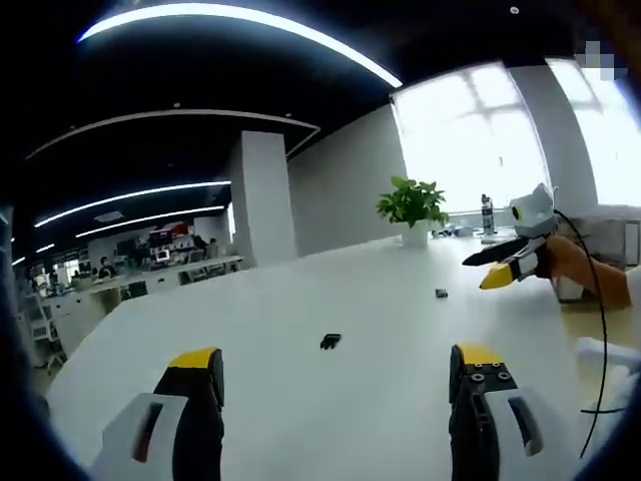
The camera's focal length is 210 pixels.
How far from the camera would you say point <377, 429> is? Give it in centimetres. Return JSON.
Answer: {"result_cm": 10.9}
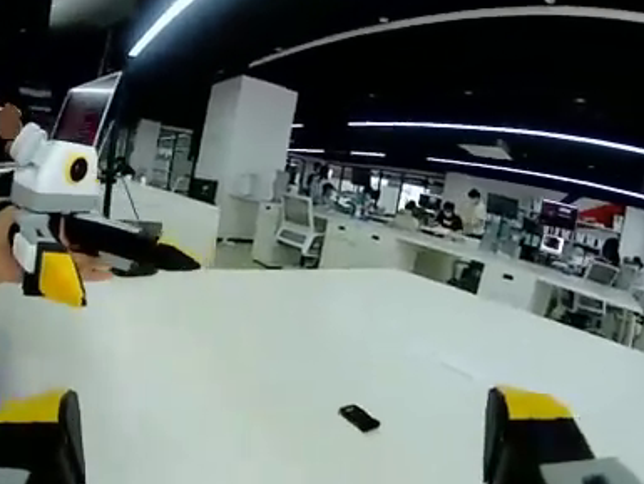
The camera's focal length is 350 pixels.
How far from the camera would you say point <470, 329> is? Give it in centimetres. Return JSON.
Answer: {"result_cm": 71.5}
